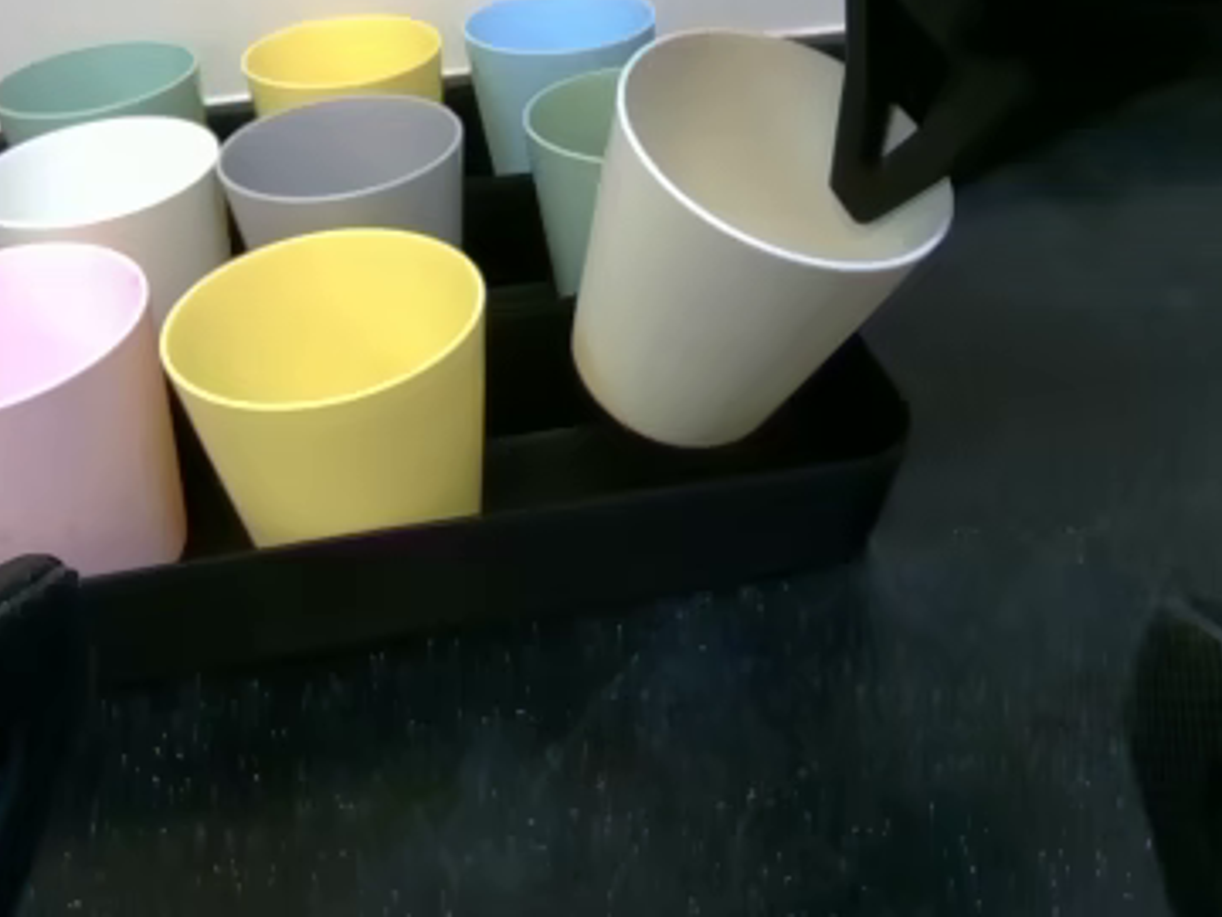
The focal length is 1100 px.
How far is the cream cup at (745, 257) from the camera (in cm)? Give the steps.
Actual span ≈ 6.5 cm
Endpoints: (612, 128), (836, 346)
Span in pixels = √((836 - 612)² + (346 - 128)²) = 313 px
Depth = focal length · actual span / span in pixels = 1100 · 6.5 / 313 = 22.8 cm
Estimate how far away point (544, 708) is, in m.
0.263
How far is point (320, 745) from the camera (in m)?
0.259
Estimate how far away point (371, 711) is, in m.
0.266
